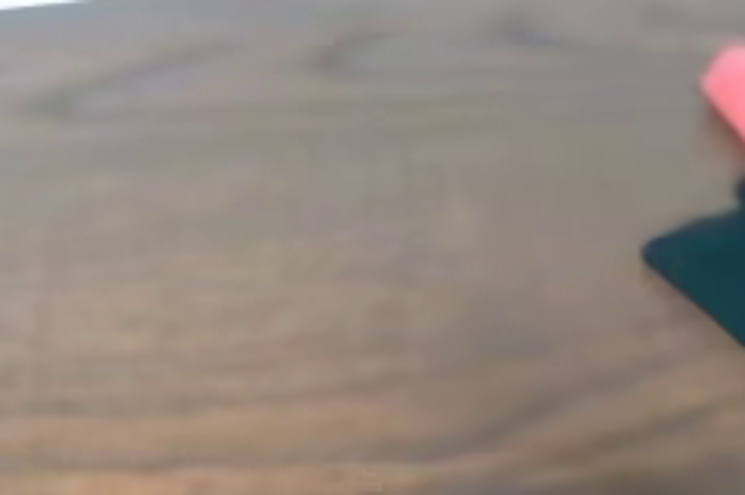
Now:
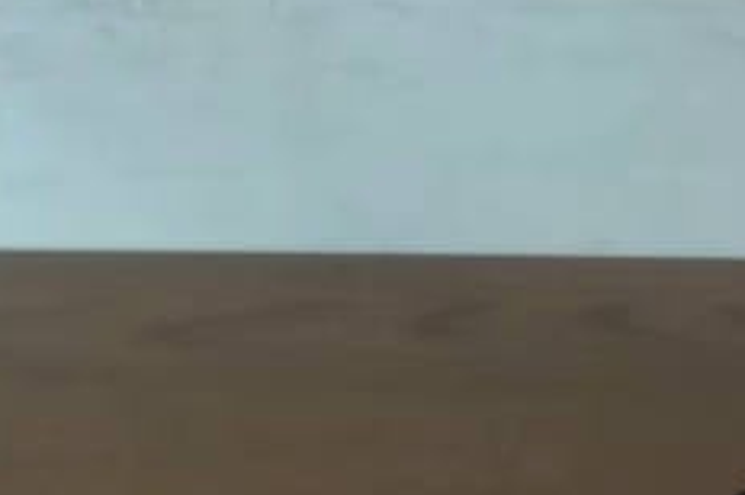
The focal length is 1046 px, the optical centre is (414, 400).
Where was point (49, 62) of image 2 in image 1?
out of view
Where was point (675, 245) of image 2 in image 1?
out of view
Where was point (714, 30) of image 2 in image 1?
out of view
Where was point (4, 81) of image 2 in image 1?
out of view
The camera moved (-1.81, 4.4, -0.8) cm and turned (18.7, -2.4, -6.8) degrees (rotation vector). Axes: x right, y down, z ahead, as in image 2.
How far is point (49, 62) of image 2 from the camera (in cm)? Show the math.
In image 1: out of view, so can't triangulate
Depth by eye ≈ 54.9 cm
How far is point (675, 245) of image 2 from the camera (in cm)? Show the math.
In image 1: out of view, so can't triangulate
Depth by eye ≈ 59.9 cm
